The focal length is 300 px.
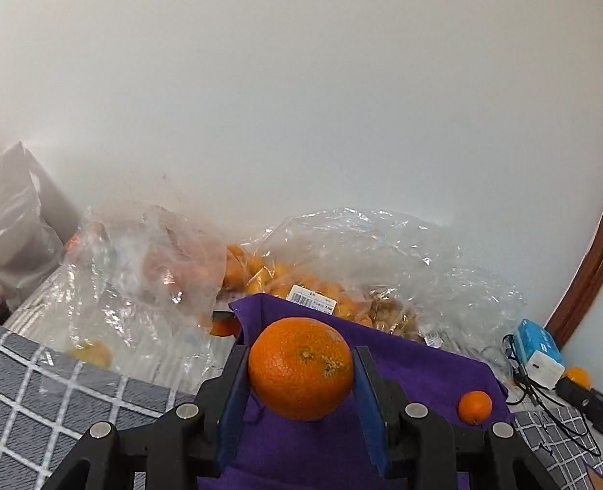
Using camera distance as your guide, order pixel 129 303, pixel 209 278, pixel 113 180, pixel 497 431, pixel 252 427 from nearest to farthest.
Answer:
pixel 497 431 → pixel 252 427 → pixel 129 303 → pixel 209 278 → pixel 113 180

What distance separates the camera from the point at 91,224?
0.257 m

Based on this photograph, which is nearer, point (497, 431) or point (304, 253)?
point (497, 431)

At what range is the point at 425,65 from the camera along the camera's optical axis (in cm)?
34.6

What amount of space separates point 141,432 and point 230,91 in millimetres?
399

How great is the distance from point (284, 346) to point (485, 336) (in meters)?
0.463

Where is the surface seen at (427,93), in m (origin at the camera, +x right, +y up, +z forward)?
(0.178, 0.223, 0.363)

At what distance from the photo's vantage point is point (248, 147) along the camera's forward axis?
391mm

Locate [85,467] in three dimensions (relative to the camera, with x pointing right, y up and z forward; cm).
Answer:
(-5.5, -5.3, 4.3)

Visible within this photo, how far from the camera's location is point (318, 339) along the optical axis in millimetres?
103

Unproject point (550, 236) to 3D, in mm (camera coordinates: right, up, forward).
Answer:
(503, 35, 450)

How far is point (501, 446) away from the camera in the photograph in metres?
0.051

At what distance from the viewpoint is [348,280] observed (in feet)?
1.306

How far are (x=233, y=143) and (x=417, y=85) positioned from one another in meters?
0.271

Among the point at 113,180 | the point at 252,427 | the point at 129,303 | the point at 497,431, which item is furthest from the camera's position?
the point at 113,180

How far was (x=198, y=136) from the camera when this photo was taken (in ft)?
1.252

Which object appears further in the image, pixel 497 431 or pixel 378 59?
pixel 378 59

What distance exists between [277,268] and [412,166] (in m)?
0.243

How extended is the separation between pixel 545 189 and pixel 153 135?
66.7 cm

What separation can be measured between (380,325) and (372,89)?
318 mm

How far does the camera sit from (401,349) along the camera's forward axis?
322mm

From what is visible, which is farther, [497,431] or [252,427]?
[252,427]

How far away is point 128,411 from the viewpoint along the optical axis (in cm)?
17.2
